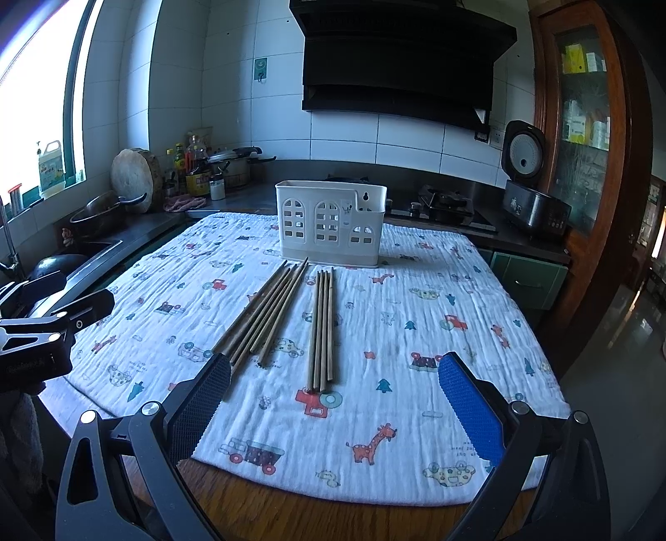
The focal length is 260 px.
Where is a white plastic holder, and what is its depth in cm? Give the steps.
Position in the image: (329, 222)
Opposite edges: (278, 219), (381, 226)
Size in pixels = √((381 - 278)² + (226 - 219)²) = 103 px
Physical size ≈ 18.6 cm
Depth = focal length × physical size / size in pixels = 260 × 18.6 / 103 = 47.0 cm
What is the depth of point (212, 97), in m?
1.039
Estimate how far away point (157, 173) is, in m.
0.764
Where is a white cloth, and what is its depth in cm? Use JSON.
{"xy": [433, 297], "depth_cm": 39.5}
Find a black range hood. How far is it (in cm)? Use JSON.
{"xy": [387, 68], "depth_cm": 81.5}
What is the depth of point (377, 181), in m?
1.182
